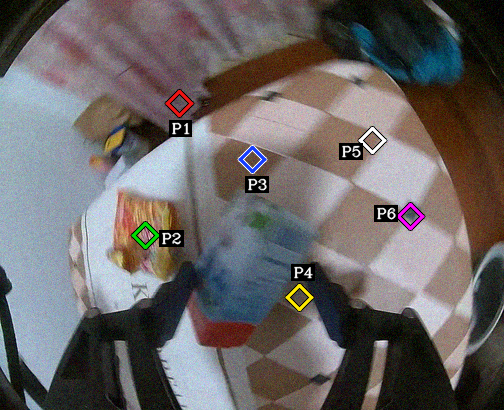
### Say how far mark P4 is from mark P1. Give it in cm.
77.3 cm

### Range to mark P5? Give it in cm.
11.6 cm

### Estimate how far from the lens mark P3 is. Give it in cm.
14.3 cm

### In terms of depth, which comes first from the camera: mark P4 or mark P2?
mark P4

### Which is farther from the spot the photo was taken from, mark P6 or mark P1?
mark P1

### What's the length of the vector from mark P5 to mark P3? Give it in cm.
9.4 cm

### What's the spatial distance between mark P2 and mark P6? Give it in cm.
20.6 cm

